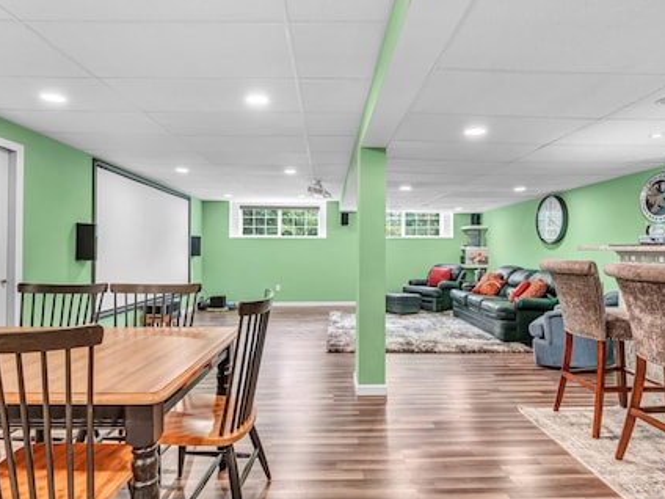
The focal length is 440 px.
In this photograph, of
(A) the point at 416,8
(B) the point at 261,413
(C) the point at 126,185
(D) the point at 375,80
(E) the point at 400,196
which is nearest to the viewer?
(A) the point at 416,8

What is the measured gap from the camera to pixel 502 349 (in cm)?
541

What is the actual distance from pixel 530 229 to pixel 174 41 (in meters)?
7.63

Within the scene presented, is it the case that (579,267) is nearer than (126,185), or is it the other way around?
(579,267)

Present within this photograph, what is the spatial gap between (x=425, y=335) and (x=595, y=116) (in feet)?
12.3

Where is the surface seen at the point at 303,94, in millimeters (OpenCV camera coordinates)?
(-200, -1082, 3061)

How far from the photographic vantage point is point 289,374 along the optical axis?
4.41 metres

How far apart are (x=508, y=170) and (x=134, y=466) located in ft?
17.1

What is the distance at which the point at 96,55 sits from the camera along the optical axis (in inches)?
98.0

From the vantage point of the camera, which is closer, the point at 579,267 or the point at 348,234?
the point at 579,267

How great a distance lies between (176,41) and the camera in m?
2.31

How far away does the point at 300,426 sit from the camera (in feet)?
10.2

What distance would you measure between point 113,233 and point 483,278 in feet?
19.8

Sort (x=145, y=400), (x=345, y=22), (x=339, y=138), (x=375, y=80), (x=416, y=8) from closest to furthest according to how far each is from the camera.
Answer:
(x=145, y=400) → (x=416, y=8) → (x=345, y=22) → (x=375, y=80) → (x=339, y=138)

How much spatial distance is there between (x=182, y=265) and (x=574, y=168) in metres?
6.66

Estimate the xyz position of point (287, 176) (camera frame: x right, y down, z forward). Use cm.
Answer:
(-65, -107, 641)

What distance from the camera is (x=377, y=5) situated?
197 cm

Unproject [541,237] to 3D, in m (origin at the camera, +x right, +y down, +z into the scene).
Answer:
(3.76, -0.21, 7.84)

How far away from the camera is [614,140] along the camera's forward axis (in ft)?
13.1

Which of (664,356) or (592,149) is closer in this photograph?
(664,356)

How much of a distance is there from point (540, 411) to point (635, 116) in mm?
2355

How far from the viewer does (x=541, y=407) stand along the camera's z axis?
136 inches

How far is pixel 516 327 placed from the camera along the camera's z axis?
5.78 m
